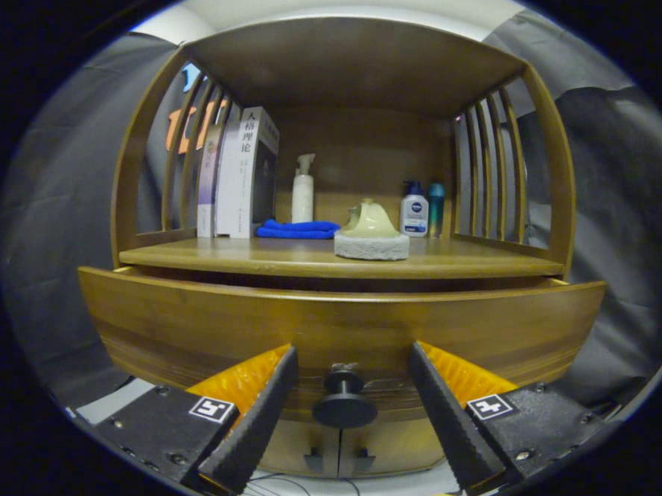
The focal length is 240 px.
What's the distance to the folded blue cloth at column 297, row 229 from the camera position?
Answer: 0.407m
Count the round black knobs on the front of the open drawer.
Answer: One
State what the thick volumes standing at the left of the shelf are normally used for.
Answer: They are books, normally used for reading.
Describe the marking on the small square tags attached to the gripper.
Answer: Black-and-white blocky pattern
